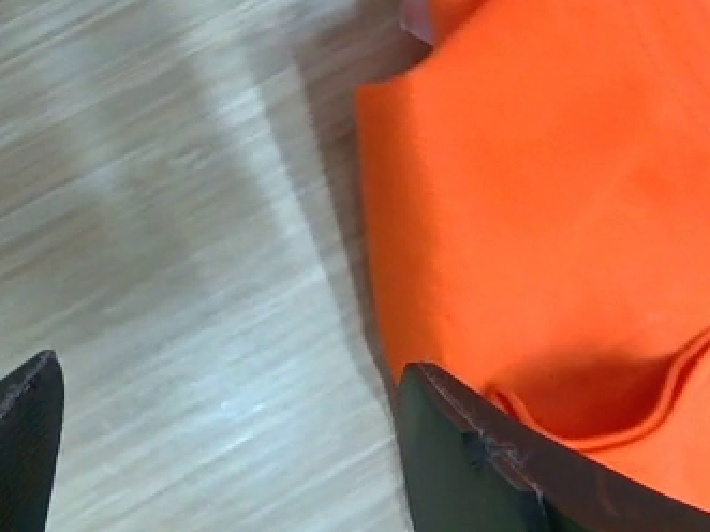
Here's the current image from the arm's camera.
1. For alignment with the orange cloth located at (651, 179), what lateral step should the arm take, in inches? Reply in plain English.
Seen from the wrist camera, the orange cloth located at (651, 179) is offset from the fingertips by 3.6 inches right.
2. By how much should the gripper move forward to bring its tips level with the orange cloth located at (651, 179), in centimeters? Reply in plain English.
The forward offset of the orange cloth located at (651, 179) from the gripper's fingertips along the tool axis is 5.3 centimeters.
